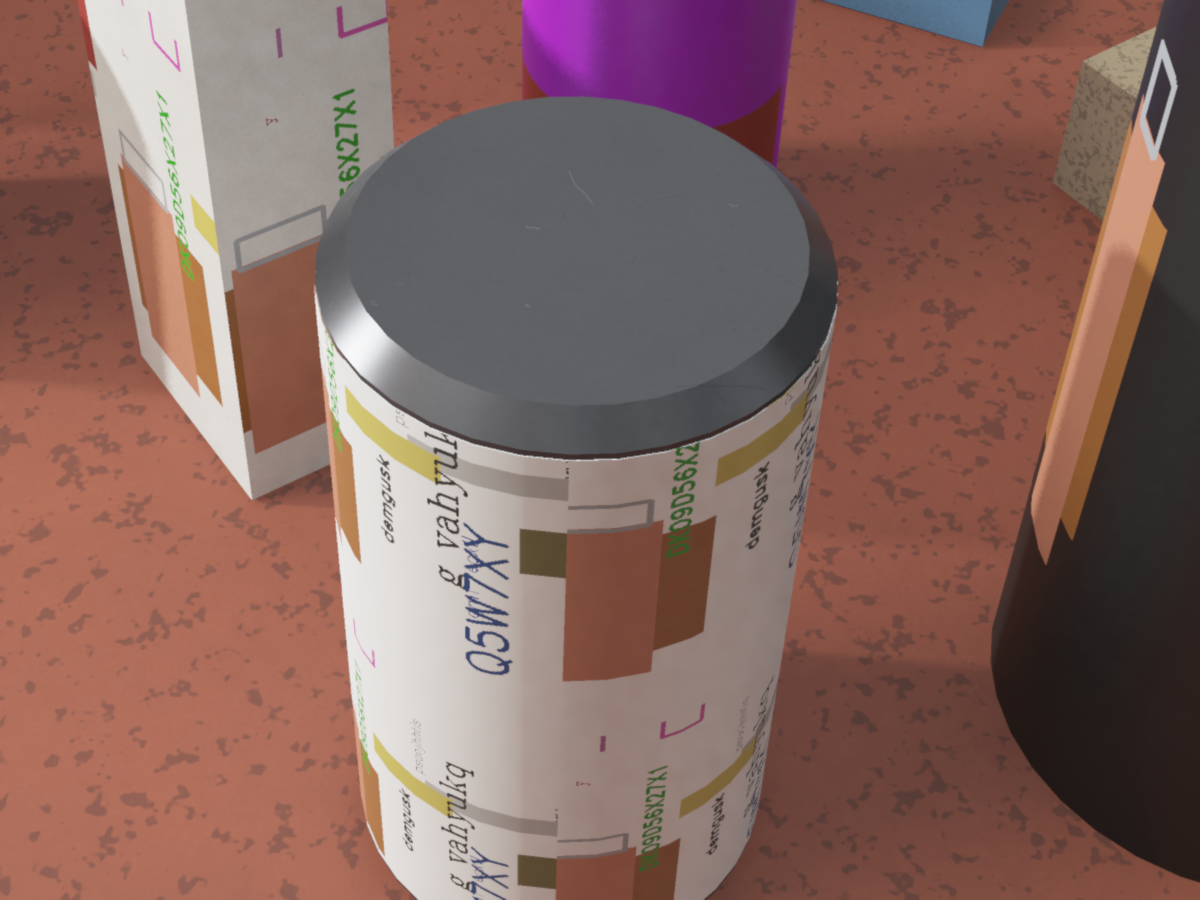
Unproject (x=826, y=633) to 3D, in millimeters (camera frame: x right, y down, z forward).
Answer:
(41, 33, 373)

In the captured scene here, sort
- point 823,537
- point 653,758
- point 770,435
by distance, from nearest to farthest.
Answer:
point 770,435 → point 653,758 → point 823,537

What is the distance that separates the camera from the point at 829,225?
45.0 cm

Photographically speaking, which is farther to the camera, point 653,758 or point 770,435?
point 653,758

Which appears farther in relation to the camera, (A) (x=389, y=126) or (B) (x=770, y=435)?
(A) (x=389, y=126)

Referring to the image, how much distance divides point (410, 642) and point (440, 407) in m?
0.047

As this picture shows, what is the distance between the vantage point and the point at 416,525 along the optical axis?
259mm

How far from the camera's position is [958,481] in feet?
1.311

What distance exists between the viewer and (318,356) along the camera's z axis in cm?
37.5

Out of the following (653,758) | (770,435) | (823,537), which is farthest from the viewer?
(823,537)

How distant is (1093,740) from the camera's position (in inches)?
13.20

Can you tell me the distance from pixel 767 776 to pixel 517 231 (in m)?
0.129

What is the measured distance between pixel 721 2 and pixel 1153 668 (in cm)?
14.3

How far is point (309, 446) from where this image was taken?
39.0 cm

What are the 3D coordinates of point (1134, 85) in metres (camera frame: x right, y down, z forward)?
(0.111, -0.075, 0.430)

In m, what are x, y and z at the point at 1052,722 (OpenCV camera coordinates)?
(0.075, 0.045, 0.344)

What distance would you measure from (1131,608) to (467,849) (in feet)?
0.346

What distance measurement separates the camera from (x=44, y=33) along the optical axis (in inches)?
19.20

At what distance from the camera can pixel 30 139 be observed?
18.15 inches

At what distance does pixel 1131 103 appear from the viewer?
0.430m

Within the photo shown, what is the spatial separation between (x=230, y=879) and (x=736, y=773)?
3.40 inches

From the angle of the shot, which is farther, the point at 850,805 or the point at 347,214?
the point at 850,805

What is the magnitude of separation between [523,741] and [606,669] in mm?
20
